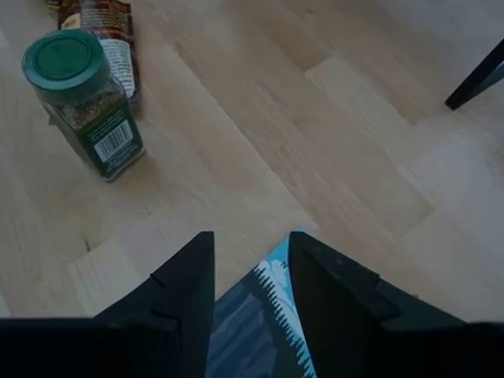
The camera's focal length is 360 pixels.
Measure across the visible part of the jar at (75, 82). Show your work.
Real size ≈ 10.5 cm
Endpoints: (49, 35), (122, 169)
Size in the image = sqrt((122 - 49)^2 + (169 - 35)^2) = 153 px
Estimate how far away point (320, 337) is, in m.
0.080
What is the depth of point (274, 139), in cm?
29.9
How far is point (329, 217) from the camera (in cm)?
27.1
